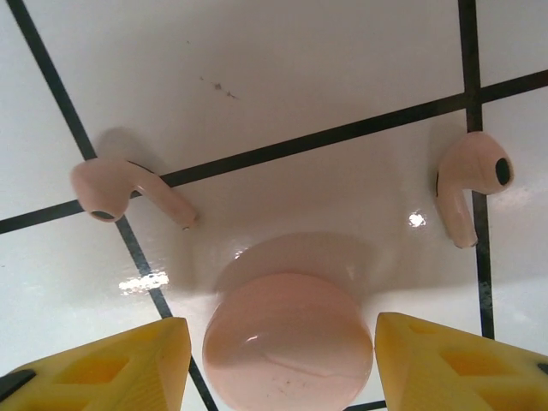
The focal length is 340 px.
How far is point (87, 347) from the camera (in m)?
0.07
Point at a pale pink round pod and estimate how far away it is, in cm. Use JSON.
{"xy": [288, 346], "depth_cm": 8.8}
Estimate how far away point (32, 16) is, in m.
0.08
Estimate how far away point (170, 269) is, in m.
0.10
